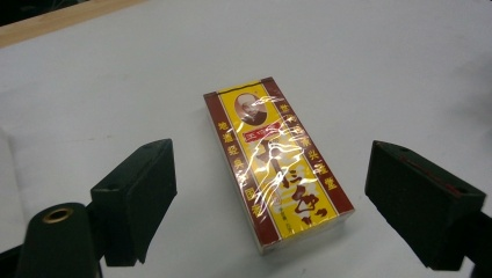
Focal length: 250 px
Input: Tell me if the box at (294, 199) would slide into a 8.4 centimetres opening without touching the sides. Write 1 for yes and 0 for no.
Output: 1
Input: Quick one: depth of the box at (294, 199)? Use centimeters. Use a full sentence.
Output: From the lens, the box at (294, 199) is about 14.5 centimetres away.
